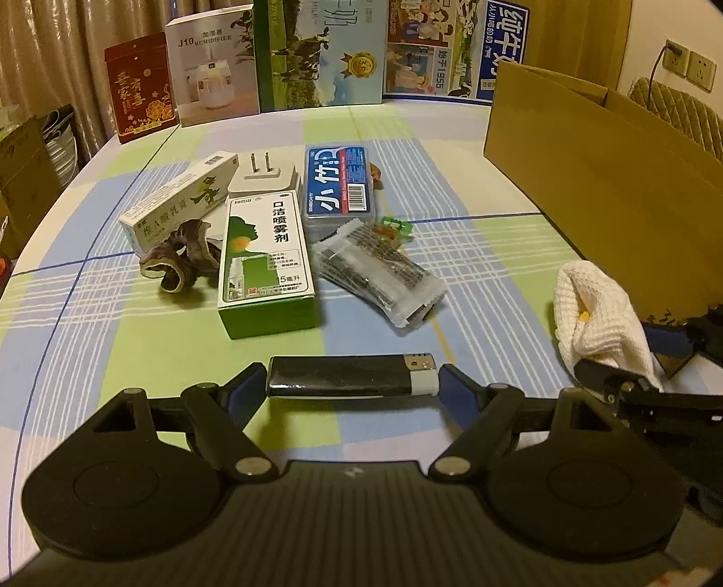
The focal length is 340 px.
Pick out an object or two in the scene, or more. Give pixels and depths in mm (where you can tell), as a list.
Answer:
- white plug adapter [265, 178]: 268 mm
- blue plastic case [340, 189]: 250 mm
- black lighter [344, 378]: 148 mm
- ointment box [180, 203]: 246 mm
- dark scrunchie [180, 258]: 194 mm
- clear packet [376, 271]

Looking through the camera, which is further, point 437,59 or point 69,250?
point 437,59

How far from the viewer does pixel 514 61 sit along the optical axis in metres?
0.48

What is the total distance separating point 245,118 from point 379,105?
8.56 inches

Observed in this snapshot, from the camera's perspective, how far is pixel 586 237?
0.813ft

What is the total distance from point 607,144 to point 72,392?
1.381ft

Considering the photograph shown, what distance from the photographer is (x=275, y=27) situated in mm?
364

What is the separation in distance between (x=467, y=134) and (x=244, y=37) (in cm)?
35.5

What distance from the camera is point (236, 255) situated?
0.20m

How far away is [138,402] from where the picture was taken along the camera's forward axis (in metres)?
0.08

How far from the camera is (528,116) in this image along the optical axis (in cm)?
27.6

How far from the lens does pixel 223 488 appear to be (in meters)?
0.05

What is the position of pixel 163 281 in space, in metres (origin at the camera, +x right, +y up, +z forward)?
(-0.135, 0.008, 0.203)

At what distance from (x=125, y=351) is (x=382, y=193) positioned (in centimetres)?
25.1

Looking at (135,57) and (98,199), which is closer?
(98,199)

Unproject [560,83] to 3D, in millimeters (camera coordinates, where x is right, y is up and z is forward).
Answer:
(251, 259, 310)

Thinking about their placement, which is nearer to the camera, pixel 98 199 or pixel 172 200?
pixel 172 200

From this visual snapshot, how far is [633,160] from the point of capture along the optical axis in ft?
0.57
